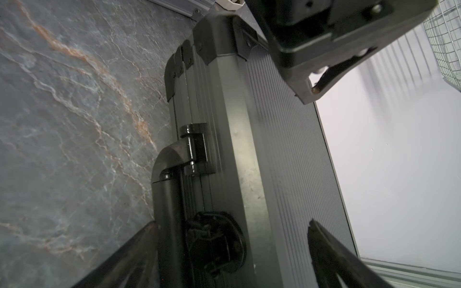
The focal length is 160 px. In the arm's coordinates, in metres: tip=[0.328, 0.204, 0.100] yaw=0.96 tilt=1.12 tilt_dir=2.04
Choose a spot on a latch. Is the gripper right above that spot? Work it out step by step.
Latch: at (214, 243)
Where the gripper would land: (227, 232)
Gap right in the image ≈ -0.001 m
Gap up in the image ≈ -0.007 m
Image right, in the arm's axes = (cos(yaw), sin(yaw)) = (cos(0.96), sin(0.96)) = (0.574, 0.819)
Image up, in the arm's axes = (-sin(yaw), cos(yaw)) = (-0.819, 0.574)
Move = gap right * image right + gap up * image up = -0.001 * (0.574, 0.819) + (-0.007) * (-0.819, 0.574) = (0.005, -0.005) m
Target = tip + move = (0.328, 0.204) + (0.005, -0.005) = (0.333, 0.199) m
Distance to move = sqrt(0.005^2 + (-0.005)^2) = 0.007 m
Lined up (within 0.02 m)? 0.007 < 0.02, so yes
